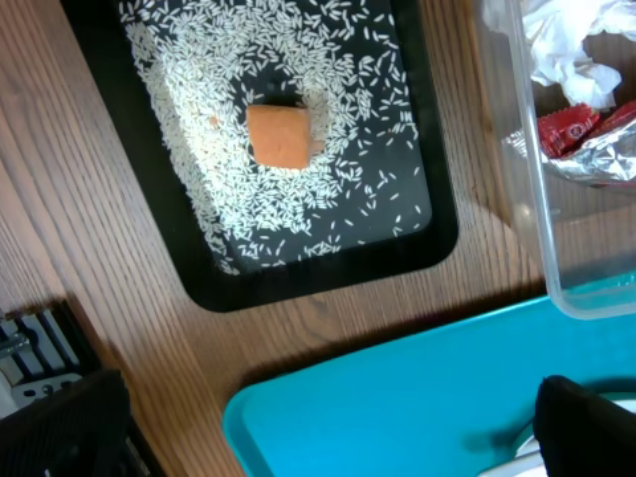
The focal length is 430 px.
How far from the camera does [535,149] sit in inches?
7.40

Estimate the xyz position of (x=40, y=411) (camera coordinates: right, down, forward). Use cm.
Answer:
(-4.6, 2.9, 7.2)

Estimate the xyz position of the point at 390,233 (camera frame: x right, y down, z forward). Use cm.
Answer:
(5.2, -0.3, 31.0)

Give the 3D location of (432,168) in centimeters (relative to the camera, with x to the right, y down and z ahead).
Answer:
(7.6, -4.6, 28.4)

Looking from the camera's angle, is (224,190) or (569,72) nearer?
(569,72)

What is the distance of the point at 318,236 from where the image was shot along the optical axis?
314 millimetres

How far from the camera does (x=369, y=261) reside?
0.31m

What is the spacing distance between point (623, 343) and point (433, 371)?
0.15 metres

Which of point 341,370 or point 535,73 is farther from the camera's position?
point 341,370

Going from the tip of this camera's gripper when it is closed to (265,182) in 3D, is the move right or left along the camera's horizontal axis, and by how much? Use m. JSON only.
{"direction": "left", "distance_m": 0.038}

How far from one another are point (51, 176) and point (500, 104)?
32.0cm

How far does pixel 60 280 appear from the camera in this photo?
1.141 ft

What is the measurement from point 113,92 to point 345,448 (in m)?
0.34

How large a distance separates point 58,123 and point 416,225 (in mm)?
260

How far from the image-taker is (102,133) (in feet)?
0.99

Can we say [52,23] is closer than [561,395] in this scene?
No

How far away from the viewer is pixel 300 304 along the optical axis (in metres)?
0.34

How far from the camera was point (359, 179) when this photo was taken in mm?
297

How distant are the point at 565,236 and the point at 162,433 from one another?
381mm

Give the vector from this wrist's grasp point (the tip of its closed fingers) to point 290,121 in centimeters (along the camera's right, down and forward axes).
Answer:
(-1.9, -10.5, 16.8)

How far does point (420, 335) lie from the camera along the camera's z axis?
1.066ft

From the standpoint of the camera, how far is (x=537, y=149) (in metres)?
0.19

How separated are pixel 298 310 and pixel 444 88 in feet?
0.64

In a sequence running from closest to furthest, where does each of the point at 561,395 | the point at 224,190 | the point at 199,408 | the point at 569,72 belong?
the point at 561,395 < the point at 569,72 < the point at 224,190 < the point at 199,408

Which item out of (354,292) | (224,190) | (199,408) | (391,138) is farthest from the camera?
(199,408)

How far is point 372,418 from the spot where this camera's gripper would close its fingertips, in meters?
0.30

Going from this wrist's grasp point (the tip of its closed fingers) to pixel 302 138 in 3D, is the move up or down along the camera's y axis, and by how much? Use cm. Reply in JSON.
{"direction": "up", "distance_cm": 9.6}
